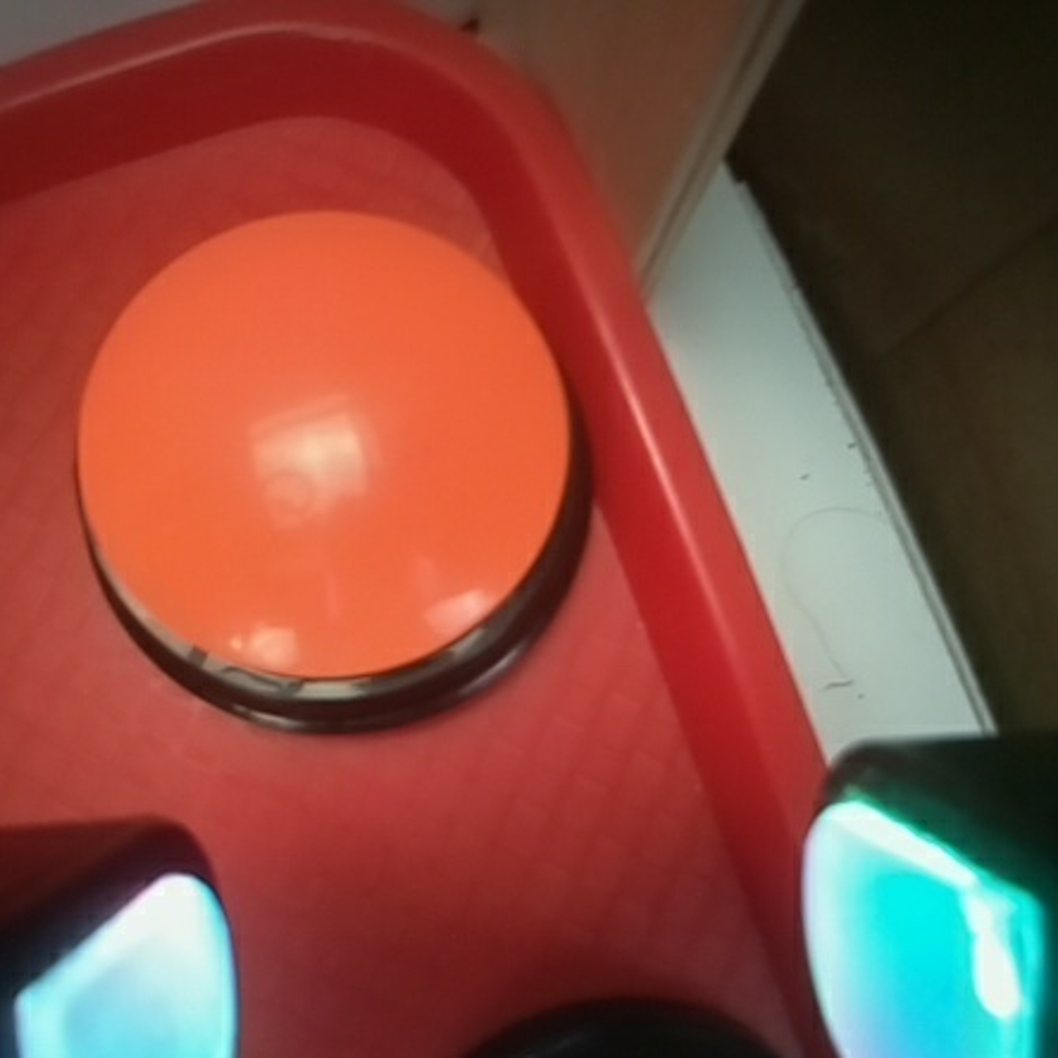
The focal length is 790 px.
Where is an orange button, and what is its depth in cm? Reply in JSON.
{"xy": [322, 430], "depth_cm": 11.3}
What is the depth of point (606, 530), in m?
0.15
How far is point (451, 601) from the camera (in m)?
0.11
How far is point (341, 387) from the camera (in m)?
0.12
